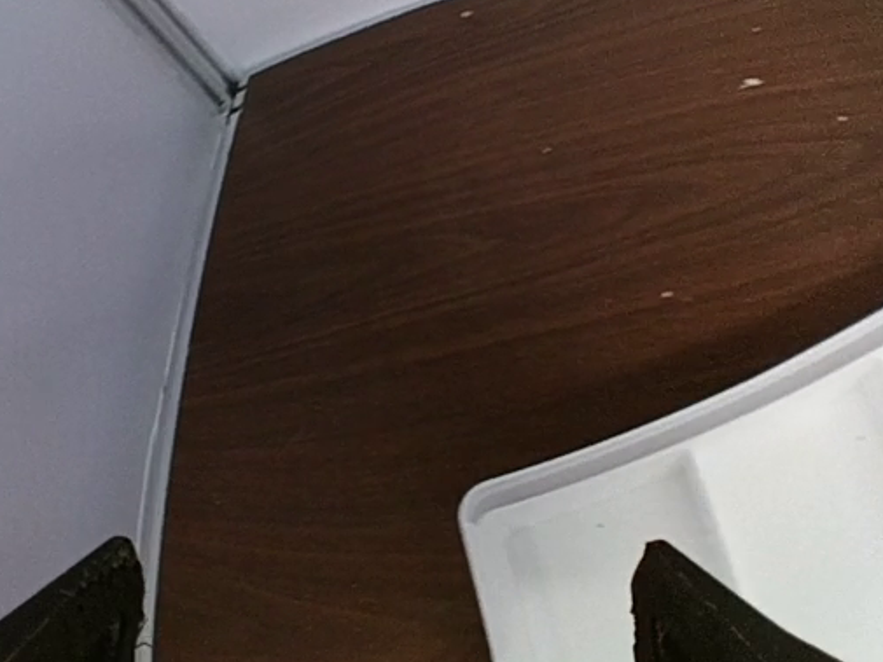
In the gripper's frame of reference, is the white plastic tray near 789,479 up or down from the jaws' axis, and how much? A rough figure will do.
Down: 6 centimeters.
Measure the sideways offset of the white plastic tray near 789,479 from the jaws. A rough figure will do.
Right: 15 centimeters.
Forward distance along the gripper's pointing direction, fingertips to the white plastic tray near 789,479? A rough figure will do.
Approximately 7 centimeters.
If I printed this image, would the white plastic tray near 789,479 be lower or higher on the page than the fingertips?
Higher.
